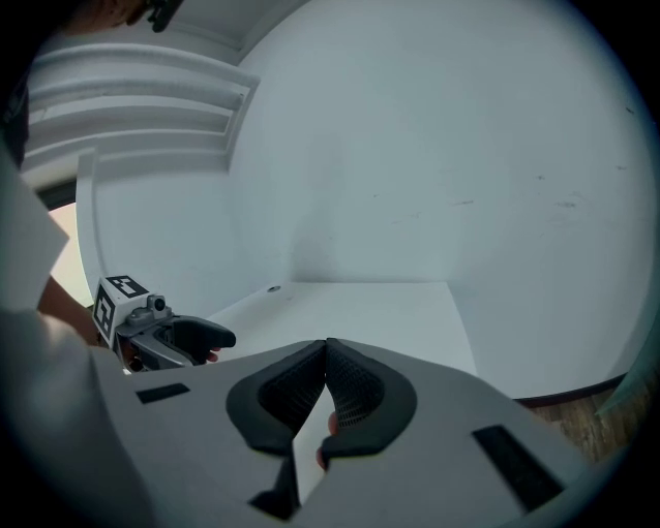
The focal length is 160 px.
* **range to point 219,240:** 0.93 metres
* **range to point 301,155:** 0.59 metres
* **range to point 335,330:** 0.36 metres
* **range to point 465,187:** 0.34 metres
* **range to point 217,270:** 0.92 metres
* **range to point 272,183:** 0.73 metres
